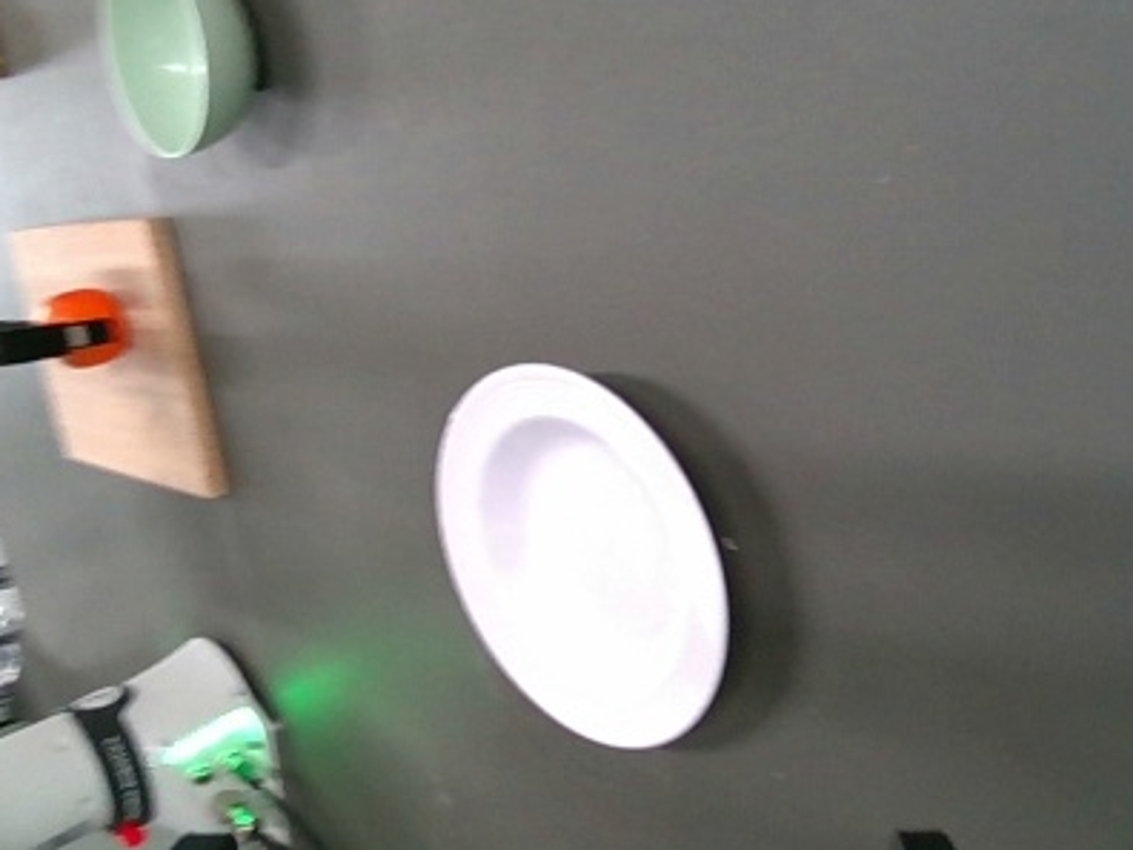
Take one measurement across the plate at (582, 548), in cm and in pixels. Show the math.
Actual span ≈ 21.8 cm
Opposite edges: (492, 377), (674, 740)
Span in the image = √((674 − 492)² + (740 − 377)²) = 406 px
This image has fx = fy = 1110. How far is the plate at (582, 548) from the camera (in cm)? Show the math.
Distance from the camera = focal length × actual span ÷ span in the image = 1110 × 21.8 ÷ 406 = 59.6 cm
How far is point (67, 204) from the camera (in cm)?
102.6
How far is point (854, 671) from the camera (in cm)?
53.3
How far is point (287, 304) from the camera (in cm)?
80.1
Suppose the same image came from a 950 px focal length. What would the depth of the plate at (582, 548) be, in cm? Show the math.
Distance from the camera = focal length × actual span ÷ span in the image = 950 × 21.8 ÷ 406 = 51.0 cm
